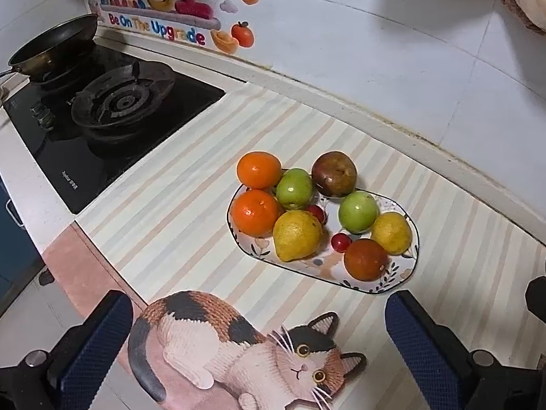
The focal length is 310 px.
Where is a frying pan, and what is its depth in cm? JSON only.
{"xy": [55, 48], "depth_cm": 60.1}
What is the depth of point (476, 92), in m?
0.353
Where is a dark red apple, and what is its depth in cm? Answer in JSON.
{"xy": [334, 173], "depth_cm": 39.7}
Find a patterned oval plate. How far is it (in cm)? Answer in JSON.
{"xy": [405, 272], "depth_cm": 36.9}
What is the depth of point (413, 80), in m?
0.418
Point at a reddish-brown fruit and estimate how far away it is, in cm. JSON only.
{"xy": [365, 258], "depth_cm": 34.9}
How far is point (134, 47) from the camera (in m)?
0.830
